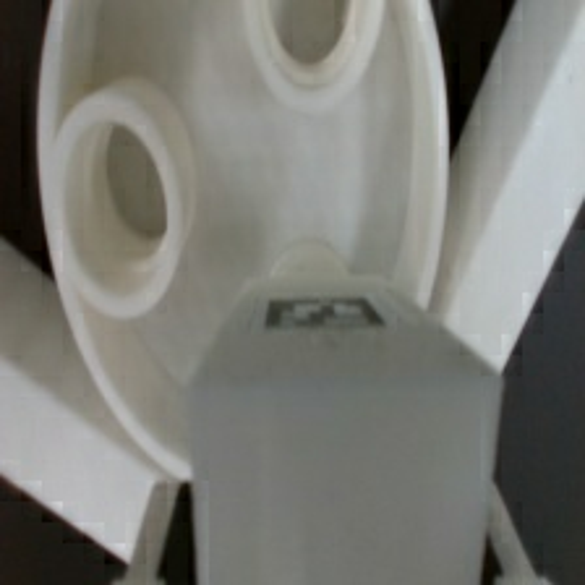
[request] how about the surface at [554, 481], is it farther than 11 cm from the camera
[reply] Yes
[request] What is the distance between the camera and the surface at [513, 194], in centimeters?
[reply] 10.8 cm
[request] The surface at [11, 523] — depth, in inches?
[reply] 6.1 in
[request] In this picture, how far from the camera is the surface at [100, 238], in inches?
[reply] 4.6 in
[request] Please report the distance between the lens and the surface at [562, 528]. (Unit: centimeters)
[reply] 16.9 cm
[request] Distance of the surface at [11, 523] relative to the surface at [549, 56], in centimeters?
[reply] 19.7 cm
